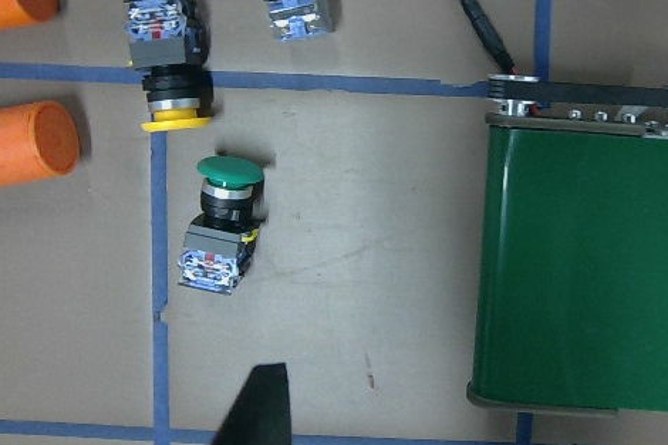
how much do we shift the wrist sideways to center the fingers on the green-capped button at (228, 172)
13.5 centimetres to the left.
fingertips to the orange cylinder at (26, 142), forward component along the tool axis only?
21.5 centimetres.
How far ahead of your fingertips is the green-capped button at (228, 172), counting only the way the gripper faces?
22.9 centimetres.
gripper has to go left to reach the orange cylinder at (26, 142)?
Yep.
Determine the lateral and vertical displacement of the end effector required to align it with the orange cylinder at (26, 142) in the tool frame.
24.4 centimetres to the left and 3.1 centimetres up.
